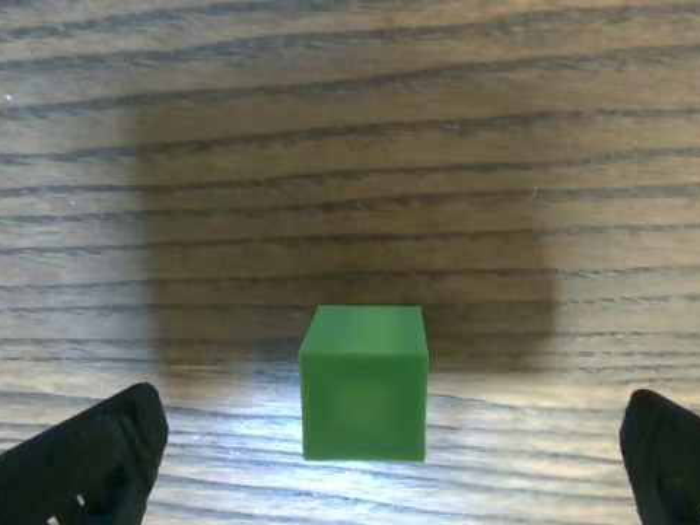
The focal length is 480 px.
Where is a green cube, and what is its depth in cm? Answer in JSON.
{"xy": [365, 347], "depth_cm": 9.7}
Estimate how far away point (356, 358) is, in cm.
9.6
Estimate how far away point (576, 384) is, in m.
0.13
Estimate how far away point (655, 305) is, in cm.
12.2
